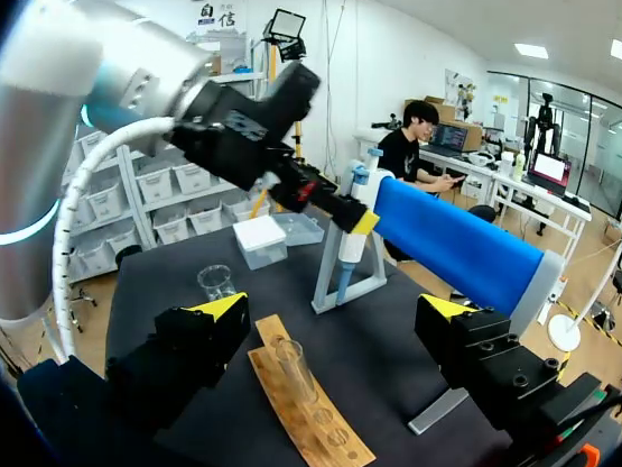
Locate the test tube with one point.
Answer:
[290,366]

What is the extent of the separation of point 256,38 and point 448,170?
9.386 feet

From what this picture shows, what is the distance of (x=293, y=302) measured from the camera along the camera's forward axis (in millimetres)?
460

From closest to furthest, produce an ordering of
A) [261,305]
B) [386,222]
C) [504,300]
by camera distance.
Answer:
[504,300]
[386,222]
[261,305]

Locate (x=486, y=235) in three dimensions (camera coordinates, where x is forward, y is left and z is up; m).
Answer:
(0.160, -0.147, -0.005)

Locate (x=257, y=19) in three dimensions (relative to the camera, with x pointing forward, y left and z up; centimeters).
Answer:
(154.1, 59.5, 202.2)

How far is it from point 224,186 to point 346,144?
159.7 cm

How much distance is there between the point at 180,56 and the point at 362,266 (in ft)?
1.70

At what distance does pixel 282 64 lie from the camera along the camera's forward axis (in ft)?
6.18

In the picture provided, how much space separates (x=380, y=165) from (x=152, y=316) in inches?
57.06

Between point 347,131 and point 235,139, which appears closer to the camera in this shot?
point 235,139

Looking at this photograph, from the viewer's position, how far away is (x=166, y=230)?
172.6 centimetres

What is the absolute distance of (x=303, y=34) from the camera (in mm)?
1799

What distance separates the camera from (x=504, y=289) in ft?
0.47

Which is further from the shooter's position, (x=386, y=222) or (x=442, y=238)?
(x=386, y=222)

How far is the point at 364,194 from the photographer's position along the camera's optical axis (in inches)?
10.50

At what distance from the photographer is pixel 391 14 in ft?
6.58

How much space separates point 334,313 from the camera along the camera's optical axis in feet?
1.40
